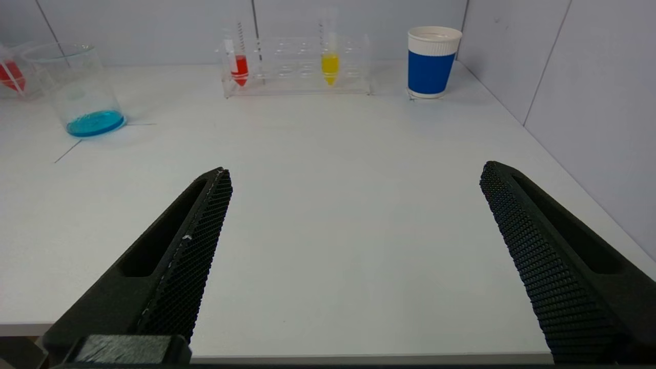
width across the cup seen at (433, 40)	6.3 cm
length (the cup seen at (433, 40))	11.0 cm
